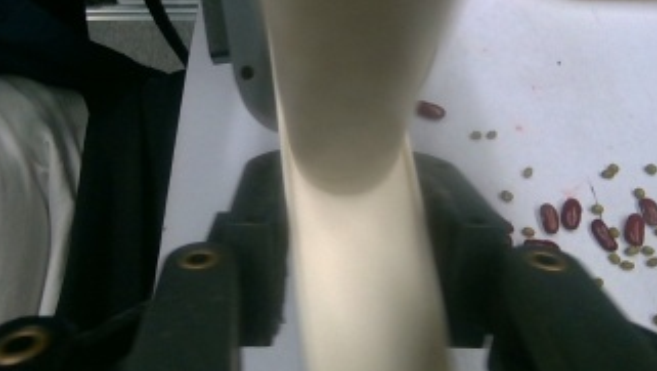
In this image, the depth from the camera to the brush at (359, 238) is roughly 3.4 inches.
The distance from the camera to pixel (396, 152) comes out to 3.8 inches.
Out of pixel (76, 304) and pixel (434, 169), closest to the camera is pixel (434, 169).
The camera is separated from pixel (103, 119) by 11.7 inches.
